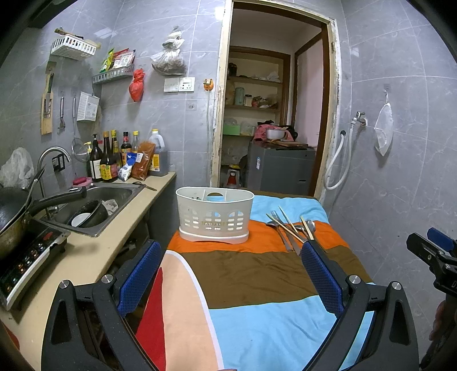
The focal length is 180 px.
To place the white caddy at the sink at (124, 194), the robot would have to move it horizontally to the left in the image.
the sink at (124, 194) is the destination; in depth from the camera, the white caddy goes farther
